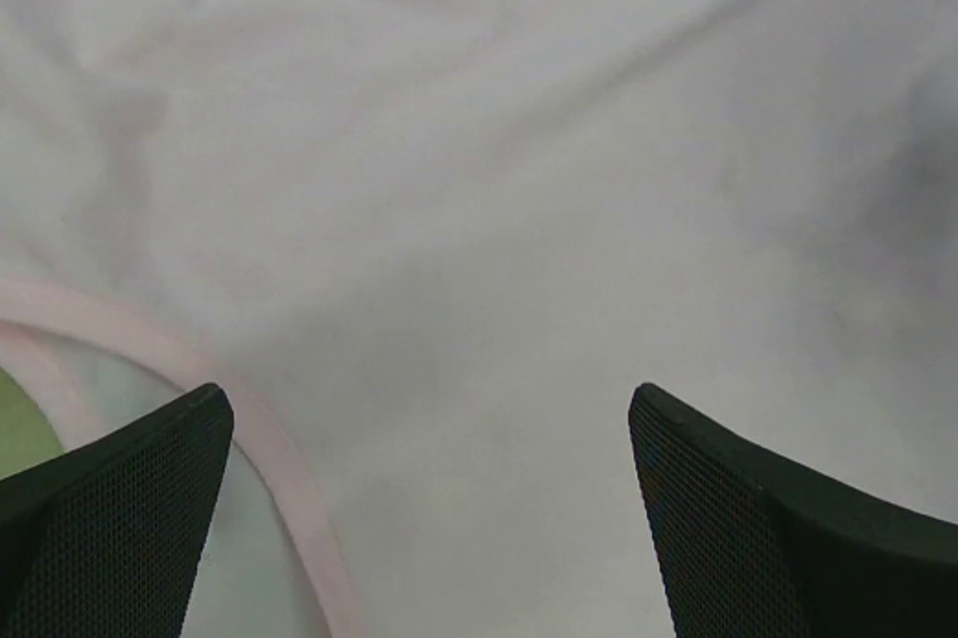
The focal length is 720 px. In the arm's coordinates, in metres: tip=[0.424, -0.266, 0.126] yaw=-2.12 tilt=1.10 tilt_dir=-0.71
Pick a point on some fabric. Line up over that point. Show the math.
Fabric: at (360, 142)
Where the gripper would land: (342, 421)
Offset right in the image ≈ 0.002 m
Offset up in the image ≈ 0.100 m
Image right, in the arm's axes = (cos(yaw), sin(yaw)) = (cos(-2.12), sin(-2.12)) = (-0.522, -0.853)
Image up, in the arm's axes = (-sin(yaw), cos(yaw)) = (0.853, -0.522)
Move = offset right × image right + offset up × image up = 0.002 × (-0.522, -0.853) + 0.100 × (0.853, -0.522) = (0.084, -0.054) m
New position = tip + move = (0.424, -0.266) + (0.084, -0.054) = (0.508, -0.320) m
Length of the move = √(0.084² + (-0.054)²) = 0.100 m
Lined up before moving (within 0.02 m)? 0.100 ≥ 0.02, so no
